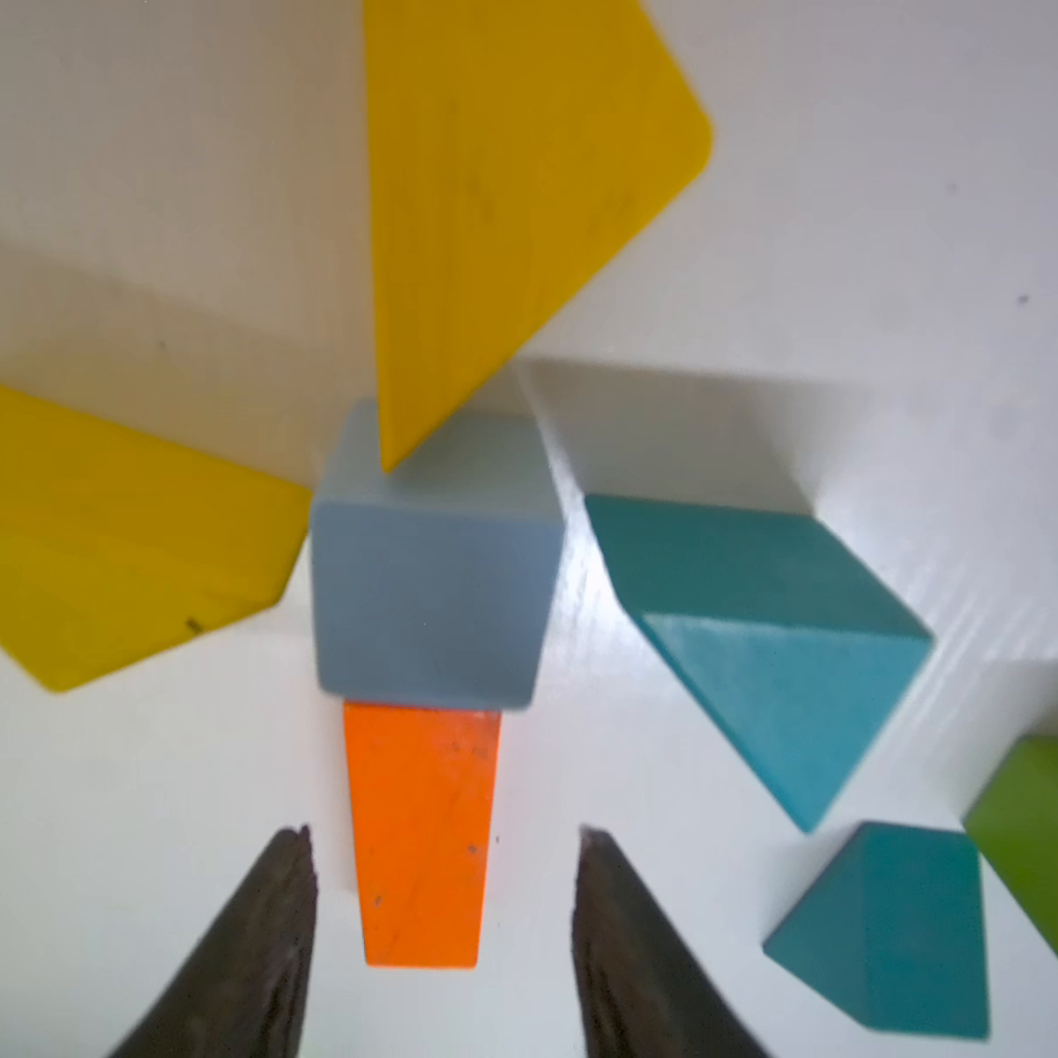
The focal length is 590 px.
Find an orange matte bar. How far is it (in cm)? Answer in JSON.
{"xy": [421, 826], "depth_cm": 12.2}
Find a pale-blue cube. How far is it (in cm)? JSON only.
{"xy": [430, 588], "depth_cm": 7.2}
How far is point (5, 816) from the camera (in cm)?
14.6
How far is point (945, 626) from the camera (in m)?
0.11
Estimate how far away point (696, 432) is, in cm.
9.3
